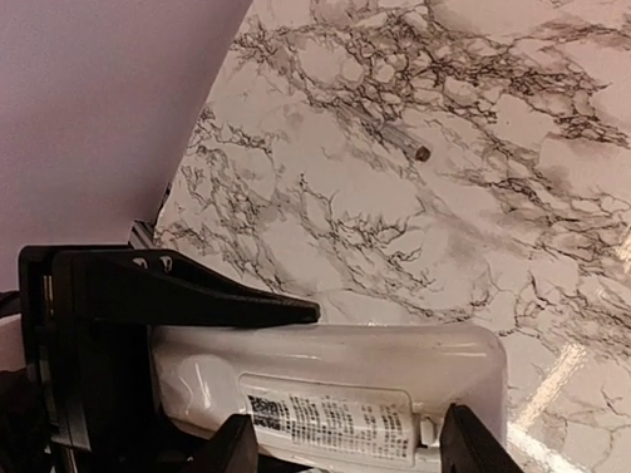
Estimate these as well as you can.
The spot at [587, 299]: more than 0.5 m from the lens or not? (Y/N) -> N
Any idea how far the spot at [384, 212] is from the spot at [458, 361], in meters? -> 0.324 m
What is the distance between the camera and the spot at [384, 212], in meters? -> 0.416 m
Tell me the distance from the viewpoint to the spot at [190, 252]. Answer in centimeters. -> 61.3 cm
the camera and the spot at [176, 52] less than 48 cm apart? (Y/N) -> N
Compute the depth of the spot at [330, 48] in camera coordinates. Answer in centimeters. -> 47.8 cm
